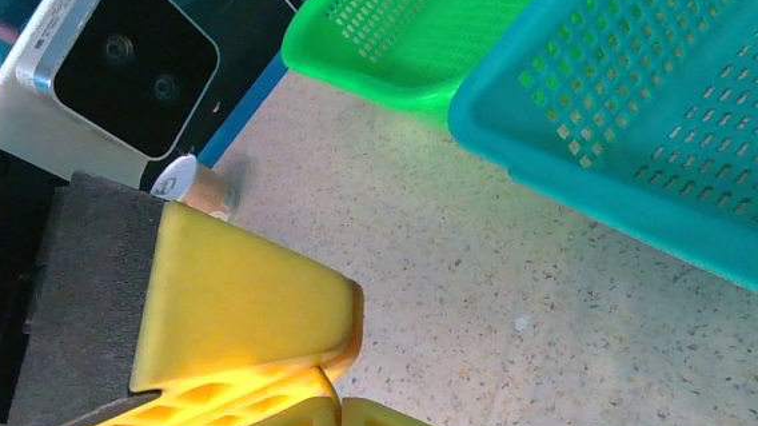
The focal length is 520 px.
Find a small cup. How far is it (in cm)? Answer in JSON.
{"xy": [190, 183], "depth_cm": 51.9}
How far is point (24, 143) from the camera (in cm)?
13.8
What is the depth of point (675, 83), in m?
0.30
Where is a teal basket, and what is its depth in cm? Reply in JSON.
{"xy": [614, 100], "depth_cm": 29.6}
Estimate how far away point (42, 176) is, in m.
0.13
